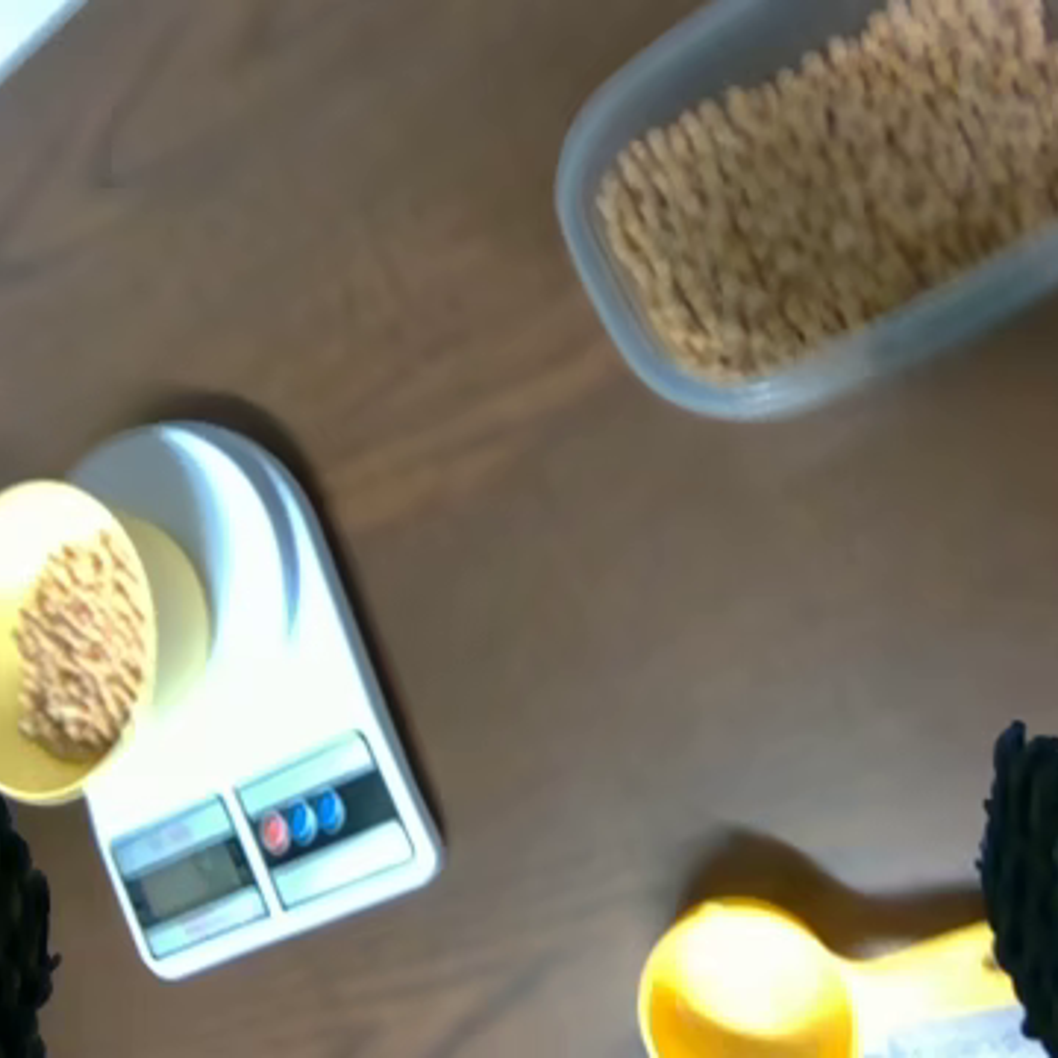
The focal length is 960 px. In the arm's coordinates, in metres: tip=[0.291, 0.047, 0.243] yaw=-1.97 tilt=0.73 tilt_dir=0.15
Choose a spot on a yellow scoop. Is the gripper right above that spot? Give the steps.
Yellow scoop: at (753, 994)
Going straight down, the gripper lands at: (800, 749)
Error right in the picture ≈ -0.016 m
Error up in the picture ≈ -0.077 m
Picture right, in the arm's axes = (cos(yaw), sin(yaw)) = (cos(-1.97), sin(-1.97)) = (-0.389, -0.921)
Picture up, in the arm's axes = (-sin(yaw), cos(yaw)) = (0.921, -0.389)
Move = error right · picture right + error up · picture up = -0.016 · (-0.389, -0.921) + (-0.077) · (0.921, -0.389) = (-0.065, 0.045) m
Target = tip + move = (0.291, 0.047) + (-0.065, 0.045) = (0.226, 0.092) m
Distance to move = √((-0.065)² + 0.045²) = 0.079 m
Lined up (within 0.02 m)? 0.079 ≥ 0.02, so no
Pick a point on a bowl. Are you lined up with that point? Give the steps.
Bowl: at (39, 515)
Going straight down, the gripper lands at: (800, 749)
Error right in the picture ≈ -0.281 m
Error up in the picture ≈ 0.087 m
Picture right, in the arm's axes = (cos(yaw), sin(yaw)) = (cos(-1.97), sin(-1.97)) = (-0.389, -0.921)
Picture up, in the arm's axes = (-sin(yaw), cos(yaw)) = (0.921, -0.389)
Move = error right · picture right + error up · picture up = -0.281 · (-0.389, -0.921) + 0.087 · (0.921, -0.389) = (0.189, 0.225) m
Target = tip + move = (0.291, 0.047) + (0.189, 0.225) = (0.480, 0.272) m
Distance to move = √(0.189² + 0.225²) = 0.294 m
Lined up (within 0.02 m)? 0.294 ≥ 0.02, so no
